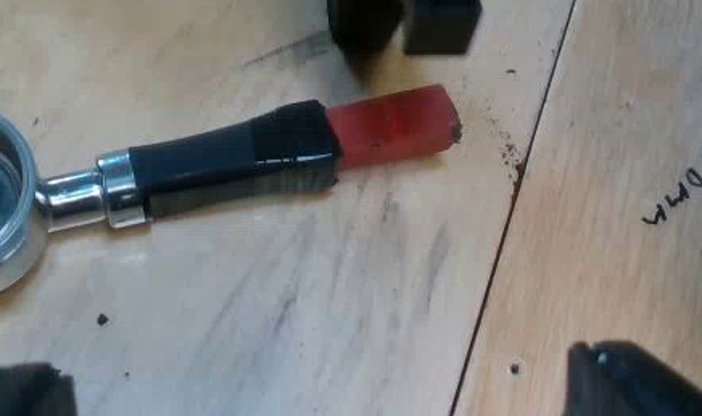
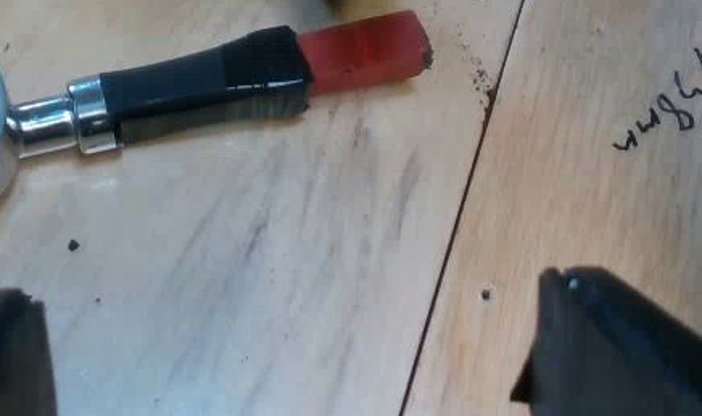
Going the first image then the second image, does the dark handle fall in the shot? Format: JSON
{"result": "no"}

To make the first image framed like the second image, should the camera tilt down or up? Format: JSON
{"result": "down"}

